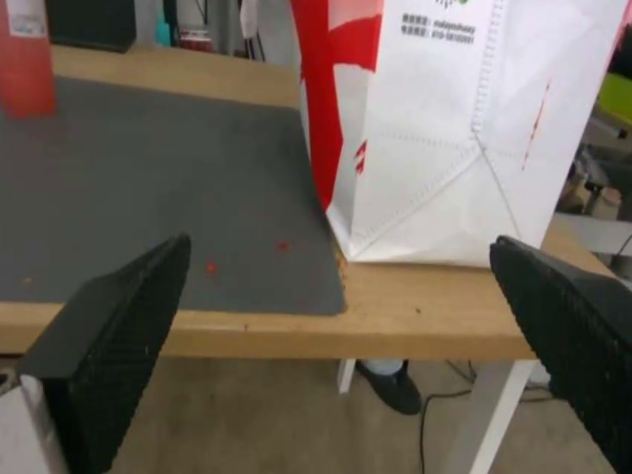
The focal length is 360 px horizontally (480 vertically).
Operator: Looking at this photo, what's the depth of point (225, 188) (inches)? No need to be exact. Return JSON.
Robot: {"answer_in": 15}
Operator: Answer this for the image: point (545, 235) closer to the camera than point (511, 197)? Return JSON.
Robot: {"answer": false}
Operator: Say which is nearer to the lens: point (196, 295) or point (238, 442). Return JSON.
Robot: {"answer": "point (196, 295)"}
Operator: What's the distance from my viewpoint to point (460, 32) (inches)? No need to be exact. Return JSON.
Robot: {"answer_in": 11}
Operator: How far is point (587, 469) from me, looking through this camera (inches)? No need to be exact. Return JSON.
Robot: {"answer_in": 47}
Operator: Estimate the real-world distance between point (511, 197) and point (196, 295). Measure in inches. No need to be exact. Return JSON.
Robot: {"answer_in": 11}
Operator: What distance is there between point (225, 188) and point (545, 235) (inches)? No need to be exact. Return JSON.
Robot: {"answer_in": 15}
Operator: If you stretched a string from point (587, 469) straight to point (238, 442), how long would it be (inches)? No need to be exact. Return JSON.
Robot: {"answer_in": 46}
